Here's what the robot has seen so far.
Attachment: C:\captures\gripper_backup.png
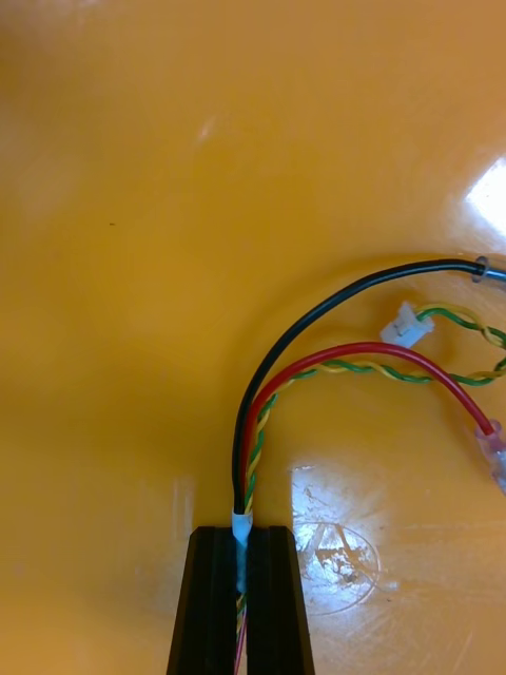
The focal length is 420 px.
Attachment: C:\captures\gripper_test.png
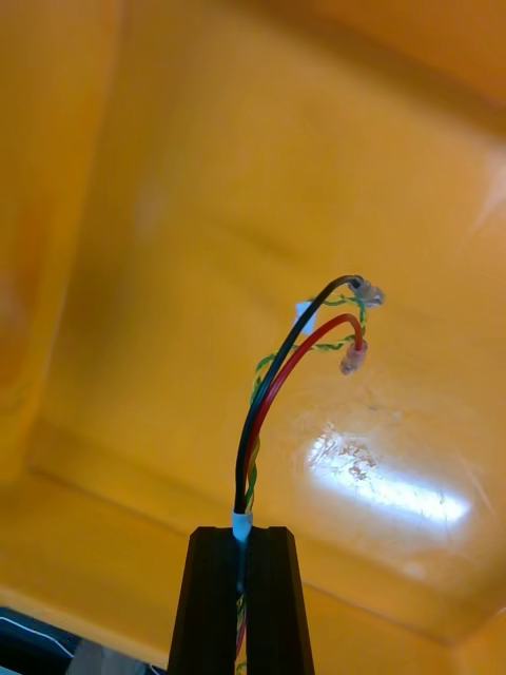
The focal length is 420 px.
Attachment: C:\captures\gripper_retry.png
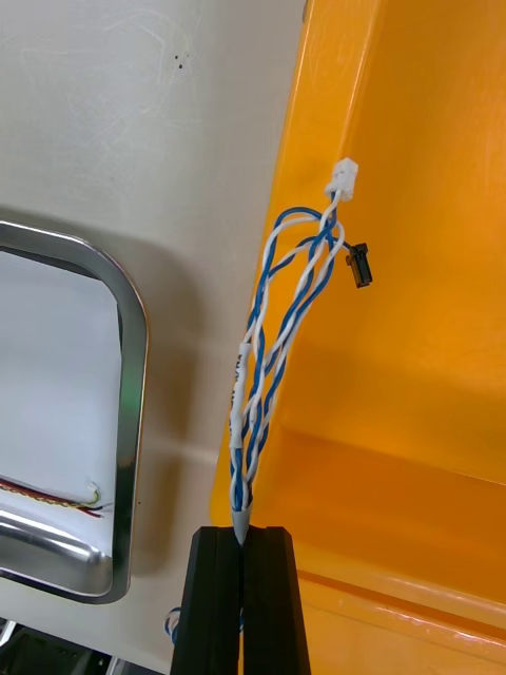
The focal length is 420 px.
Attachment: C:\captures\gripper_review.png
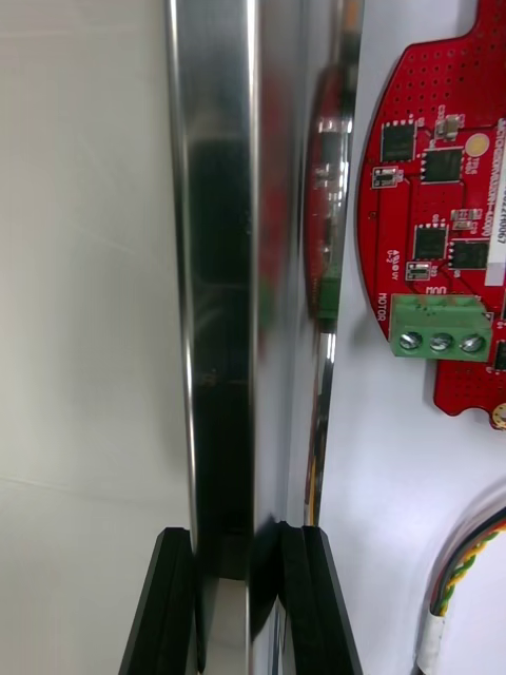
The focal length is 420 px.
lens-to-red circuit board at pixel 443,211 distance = 79 millimetres.
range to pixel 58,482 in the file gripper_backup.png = 95 millimetres.
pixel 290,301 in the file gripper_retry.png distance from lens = 123 millimetres.
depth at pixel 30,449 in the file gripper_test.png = 249 millimetres.
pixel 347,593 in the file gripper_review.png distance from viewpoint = 122 millimetres.
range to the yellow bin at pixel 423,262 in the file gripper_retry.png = 174 millimetres.
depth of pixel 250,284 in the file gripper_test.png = 182 millimetres.
